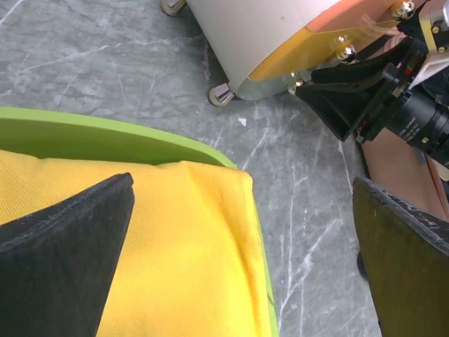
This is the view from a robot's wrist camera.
Q1. how far is the green tray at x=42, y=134 off the gripper centerline, left or right in centimetres? Digits only. Positive means left.
A1. 13.5

Q2. Tell me whether the jaws would still fall short of the green tray once pushed 20 centimetres along their axis. (yes/no)
A2. No.

Q3. What depth would a depth sensor at the camera report for the yellow cloth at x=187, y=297 in centimetres? Digits only.
A3. 26.0

Q4. The gripper must shift which way to line up with the yellow cloth, left or right?
A4. left

